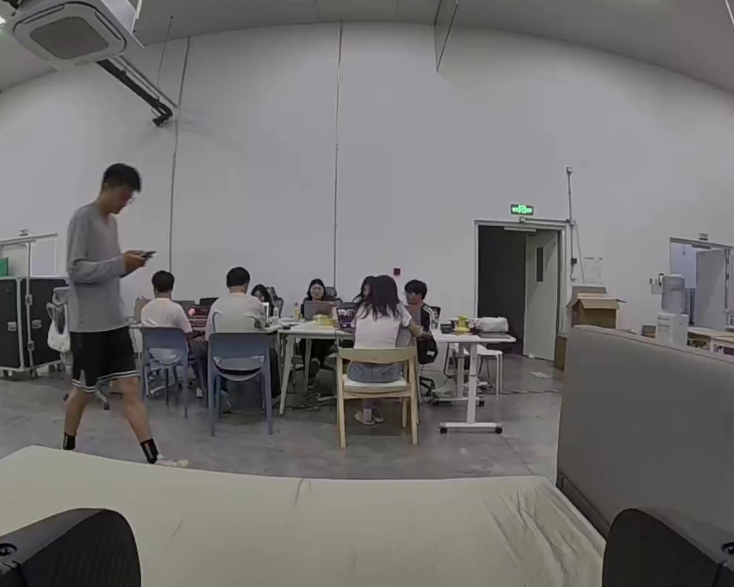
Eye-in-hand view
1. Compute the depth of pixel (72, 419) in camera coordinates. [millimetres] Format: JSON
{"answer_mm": 2039}
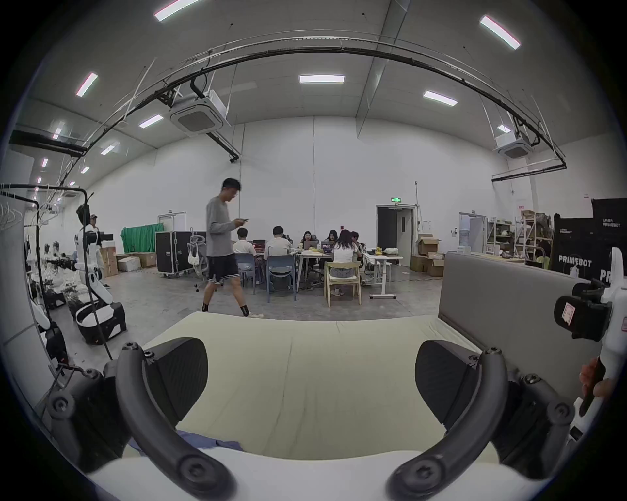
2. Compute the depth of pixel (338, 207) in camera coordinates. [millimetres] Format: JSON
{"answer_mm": 5955}
